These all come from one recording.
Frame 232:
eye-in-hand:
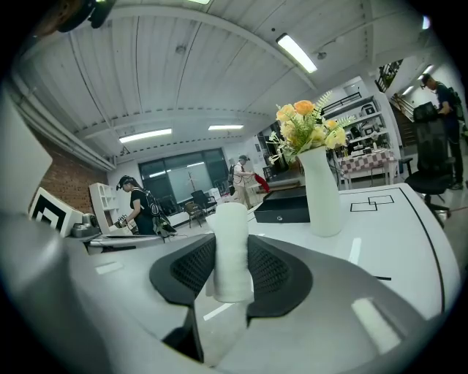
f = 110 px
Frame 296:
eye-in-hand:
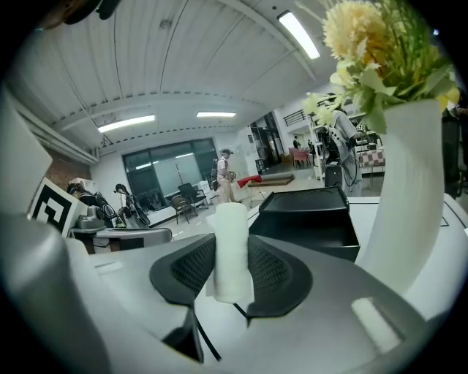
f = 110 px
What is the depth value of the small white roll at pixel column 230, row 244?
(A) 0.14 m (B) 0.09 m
(B) 0.09 m

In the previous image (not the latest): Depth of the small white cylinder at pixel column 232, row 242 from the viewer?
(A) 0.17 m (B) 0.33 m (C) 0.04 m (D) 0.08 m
(D) 0.08 m

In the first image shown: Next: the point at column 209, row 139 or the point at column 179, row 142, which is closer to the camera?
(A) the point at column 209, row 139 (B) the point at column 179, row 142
(B) the point at column 179, row 142

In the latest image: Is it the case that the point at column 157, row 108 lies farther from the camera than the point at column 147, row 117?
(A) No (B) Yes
(B) Yes

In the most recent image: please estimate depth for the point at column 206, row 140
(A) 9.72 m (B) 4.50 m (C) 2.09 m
(B) 4.50 m

